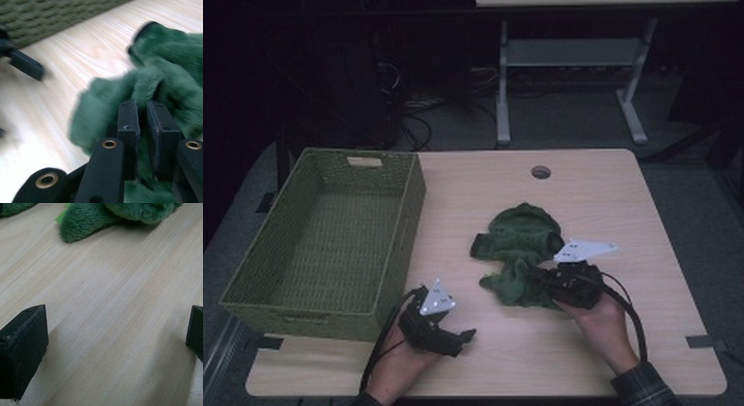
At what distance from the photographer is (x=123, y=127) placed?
74 millimetres

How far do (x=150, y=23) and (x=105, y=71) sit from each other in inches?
3.00

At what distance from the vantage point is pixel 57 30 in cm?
29.7

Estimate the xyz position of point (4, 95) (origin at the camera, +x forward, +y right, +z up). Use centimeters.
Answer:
(23.7, -11.6, 0.8)

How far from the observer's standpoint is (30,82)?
0.243 meters

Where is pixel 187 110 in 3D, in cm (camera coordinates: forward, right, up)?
(13.1, 6.4, -0.7)

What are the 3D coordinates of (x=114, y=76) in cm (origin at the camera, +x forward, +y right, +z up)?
(22.2, 1.6, 3.0)

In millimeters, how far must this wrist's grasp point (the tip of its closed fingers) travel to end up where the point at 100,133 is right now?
25

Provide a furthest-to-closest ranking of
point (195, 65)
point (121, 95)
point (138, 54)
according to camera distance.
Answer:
point (138, 54)
point (195, 65)
point (121, 95)

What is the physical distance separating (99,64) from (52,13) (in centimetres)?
11.4

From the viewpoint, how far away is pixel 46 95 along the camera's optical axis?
0.734 feet

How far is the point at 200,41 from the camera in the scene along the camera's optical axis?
6.14 inches

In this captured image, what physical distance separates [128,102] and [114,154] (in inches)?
1.71

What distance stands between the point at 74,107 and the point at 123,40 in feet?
0.421

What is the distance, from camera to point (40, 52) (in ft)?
0.911

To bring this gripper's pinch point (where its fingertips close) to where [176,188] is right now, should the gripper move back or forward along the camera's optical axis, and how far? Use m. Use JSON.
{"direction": "back", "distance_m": 0.046}

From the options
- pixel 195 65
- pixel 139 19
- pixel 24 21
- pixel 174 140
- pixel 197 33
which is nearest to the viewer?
pixel 174 140

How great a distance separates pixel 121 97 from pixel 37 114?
12.4cm

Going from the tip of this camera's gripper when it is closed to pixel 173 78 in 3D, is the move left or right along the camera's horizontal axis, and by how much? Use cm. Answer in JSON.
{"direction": "right", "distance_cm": 3.1}

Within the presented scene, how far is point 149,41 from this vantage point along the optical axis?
19.1 centimetres

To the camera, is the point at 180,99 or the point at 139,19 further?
the point at 139,19

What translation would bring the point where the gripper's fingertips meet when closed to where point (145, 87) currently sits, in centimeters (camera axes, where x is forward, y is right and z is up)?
(0.5, 0.6, 1.5)

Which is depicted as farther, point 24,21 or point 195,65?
point 24,21

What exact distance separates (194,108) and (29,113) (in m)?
0.169

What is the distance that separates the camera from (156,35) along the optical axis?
0.618ft

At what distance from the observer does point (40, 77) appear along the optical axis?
0.231 metres

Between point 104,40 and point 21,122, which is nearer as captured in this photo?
point 21,122
